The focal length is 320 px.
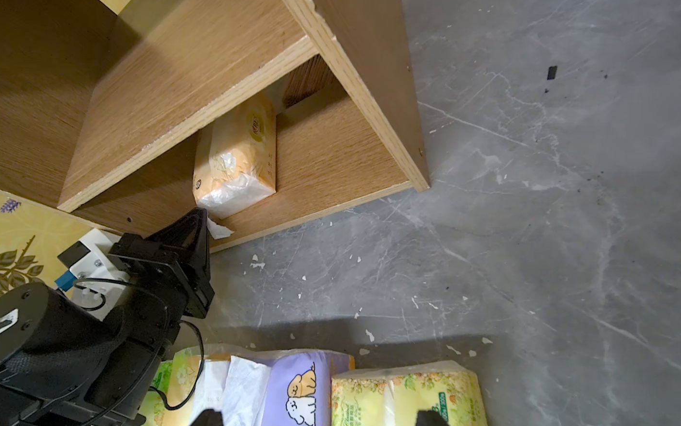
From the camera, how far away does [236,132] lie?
1.131ft

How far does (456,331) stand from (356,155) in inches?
6.75

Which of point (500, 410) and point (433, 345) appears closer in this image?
point (500, 410)

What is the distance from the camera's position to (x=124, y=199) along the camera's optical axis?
0.353 metres

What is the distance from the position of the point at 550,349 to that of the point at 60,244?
83.6cm

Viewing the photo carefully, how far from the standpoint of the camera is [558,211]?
0.245 metres

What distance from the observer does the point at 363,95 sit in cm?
19.9

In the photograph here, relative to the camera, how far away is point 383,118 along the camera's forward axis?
0.217 metres

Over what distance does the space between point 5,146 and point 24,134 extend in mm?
20

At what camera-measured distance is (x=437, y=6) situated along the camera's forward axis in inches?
14.58

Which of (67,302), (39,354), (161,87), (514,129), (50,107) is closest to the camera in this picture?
(39,354)

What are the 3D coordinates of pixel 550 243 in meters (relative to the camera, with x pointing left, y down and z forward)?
(-0.145, 0.021, 0.240)

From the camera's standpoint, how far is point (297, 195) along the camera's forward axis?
0.345 metres

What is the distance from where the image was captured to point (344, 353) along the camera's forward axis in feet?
0.914

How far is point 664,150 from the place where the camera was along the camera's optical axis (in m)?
0.231

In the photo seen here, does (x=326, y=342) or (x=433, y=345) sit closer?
(x=433, y=345)

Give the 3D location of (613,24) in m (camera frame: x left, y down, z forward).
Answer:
(-0.204, -0.131, 0.277)

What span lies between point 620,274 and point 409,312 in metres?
0.134

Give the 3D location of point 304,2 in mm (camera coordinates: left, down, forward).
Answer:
(17, -85, 150)

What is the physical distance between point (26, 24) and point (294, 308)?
0.375 metres

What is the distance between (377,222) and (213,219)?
7.92 inches

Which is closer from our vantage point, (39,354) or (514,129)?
(39,354)

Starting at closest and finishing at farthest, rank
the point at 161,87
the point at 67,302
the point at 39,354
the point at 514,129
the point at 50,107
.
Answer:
the point at 39,354 → the point at 67,302 → the point at 161,87 → the point at 514,129 → the point at 50,107
